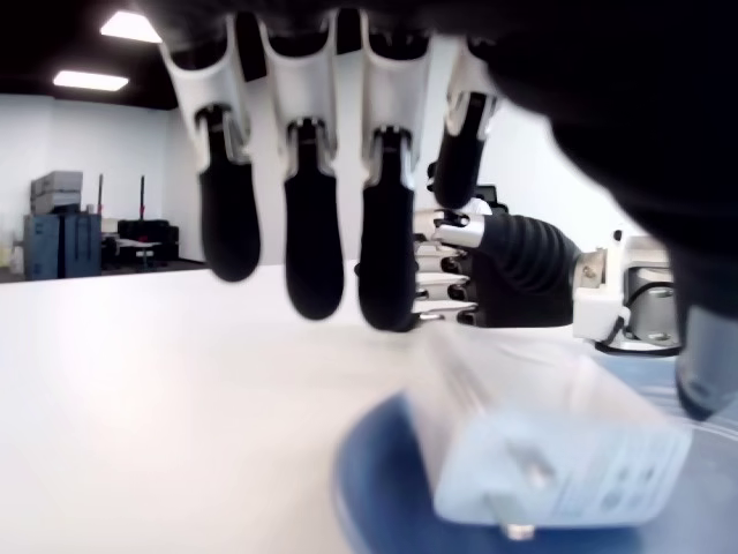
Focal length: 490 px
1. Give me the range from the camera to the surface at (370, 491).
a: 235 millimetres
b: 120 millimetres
b
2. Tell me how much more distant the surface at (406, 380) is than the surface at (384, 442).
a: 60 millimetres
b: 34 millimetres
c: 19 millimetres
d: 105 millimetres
a
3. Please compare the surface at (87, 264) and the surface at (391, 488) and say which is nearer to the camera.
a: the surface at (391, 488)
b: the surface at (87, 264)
a
